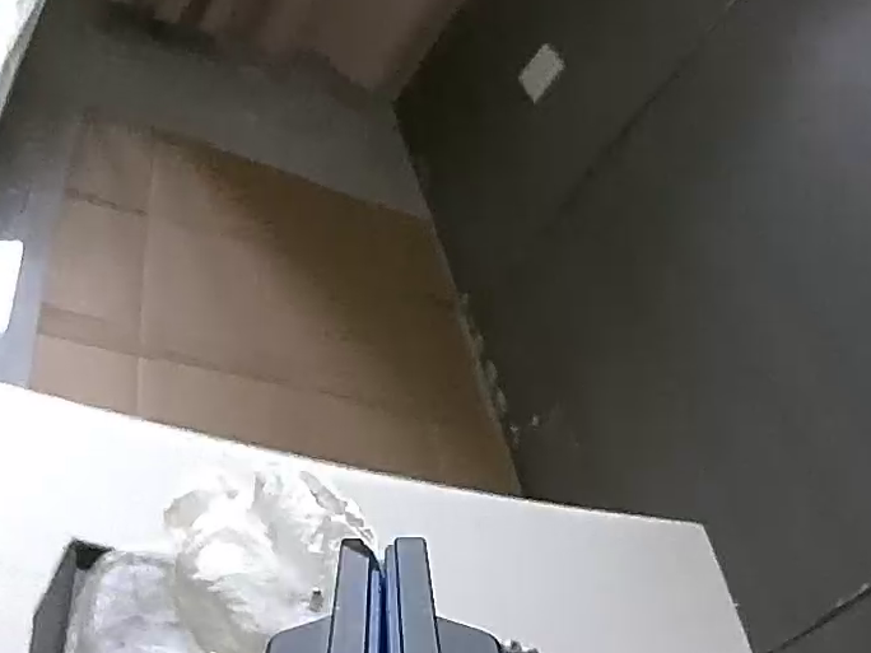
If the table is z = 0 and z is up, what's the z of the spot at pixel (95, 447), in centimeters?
0.0

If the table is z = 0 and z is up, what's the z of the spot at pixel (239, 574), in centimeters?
12.7

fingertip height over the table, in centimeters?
14.5

